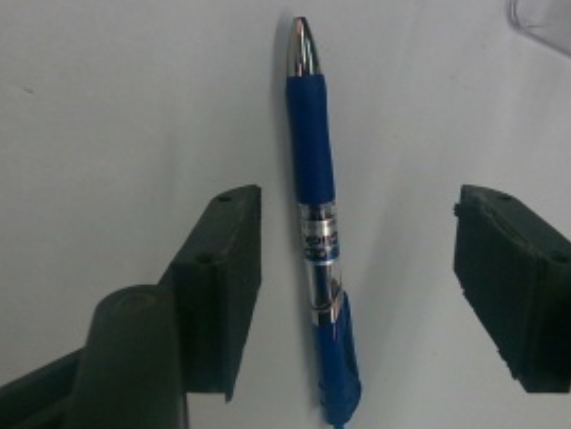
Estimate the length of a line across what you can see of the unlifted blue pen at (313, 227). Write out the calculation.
Physical span ≈ 1.1 cm
Endpoints: (301, 229), (337, 225)
Apparent span = √((337 − 301)² + (229 − 225)²) = 36 px
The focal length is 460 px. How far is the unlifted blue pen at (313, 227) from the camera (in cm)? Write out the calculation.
Distance from the camera = focal length × physical span ÷ apparent span = 460 × 1.1 ÷ 36 = 14.1 cm
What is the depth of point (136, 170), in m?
0.127
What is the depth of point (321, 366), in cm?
16.0
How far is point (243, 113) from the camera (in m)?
0.134
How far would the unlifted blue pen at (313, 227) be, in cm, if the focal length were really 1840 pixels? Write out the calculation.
Distance from the camera = focal length × physical span ÷ apparent span = 1840 × 1.1 ÷ 36 = 56.2 cm
